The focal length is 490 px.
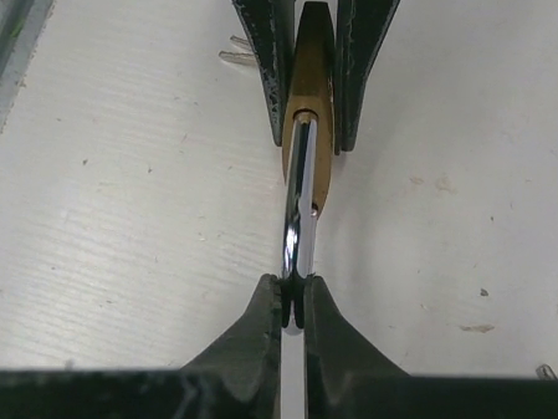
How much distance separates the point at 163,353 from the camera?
206 millimetres

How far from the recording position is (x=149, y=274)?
0.213 m

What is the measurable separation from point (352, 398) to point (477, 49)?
0.802ft

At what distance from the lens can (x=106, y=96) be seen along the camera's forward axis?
22.9 cm

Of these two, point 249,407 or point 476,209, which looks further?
point 476,209

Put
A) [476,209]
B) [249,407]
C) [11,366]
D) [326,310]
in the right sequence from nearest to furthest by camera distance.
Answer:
[249,407], [326,310], [11,366], [476,209]

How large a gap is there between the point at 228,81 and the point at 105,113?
0.192ft

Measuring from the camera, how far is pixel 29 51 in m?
0.234

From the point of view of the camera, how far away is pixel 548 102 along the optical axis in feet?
0.777

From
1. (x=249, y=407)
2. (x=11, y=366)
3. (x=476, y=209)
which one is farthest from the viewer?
(x=476, y=209)

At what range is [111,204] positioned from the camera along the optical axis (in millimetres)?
219

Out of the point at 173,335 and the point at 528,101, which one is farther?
the point at 528,101

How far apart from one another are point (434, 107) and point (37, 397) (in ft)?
0.752

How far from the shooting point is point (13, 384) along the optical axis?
3.4cm

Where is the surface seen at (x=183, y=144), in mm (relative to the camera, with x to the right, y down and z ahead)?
(-44, -30, 226)

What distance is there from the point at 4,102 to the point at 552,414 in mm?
253

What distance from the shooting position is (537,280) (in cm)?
21.9

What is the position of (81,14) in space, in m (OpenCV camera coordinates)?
(-0.094, -0.093, 0.237)

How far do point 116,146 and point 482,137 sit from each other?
0.173 meters

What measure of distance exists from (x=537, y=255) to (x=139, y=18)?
220 mm

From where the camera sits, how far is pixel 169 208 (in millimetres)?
219

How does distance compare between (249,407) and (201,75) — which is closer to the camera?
(249,407)

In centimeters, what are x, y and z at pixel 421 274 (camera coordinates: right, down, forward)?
(6.5, 3.0, 21.7)
